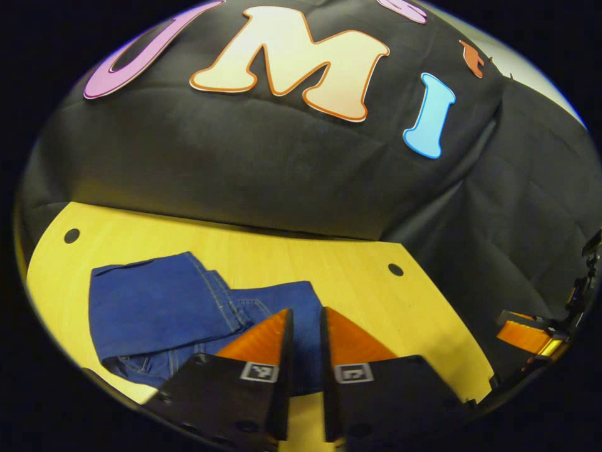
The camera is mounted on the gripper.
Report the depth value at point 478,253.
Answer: Around 437 mm.
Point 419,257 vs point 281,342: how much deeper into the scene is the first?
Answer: Around 455 mm.
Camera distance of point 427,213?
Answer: Around 482 mm.
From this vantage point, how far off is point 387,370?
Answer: Around 50 mm.
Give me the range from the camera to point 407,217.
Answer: Around 501 mm.
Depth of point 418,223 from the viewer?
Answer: Around 503 mm.
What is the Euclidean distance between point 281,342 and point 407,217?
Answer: Around 528 mm.
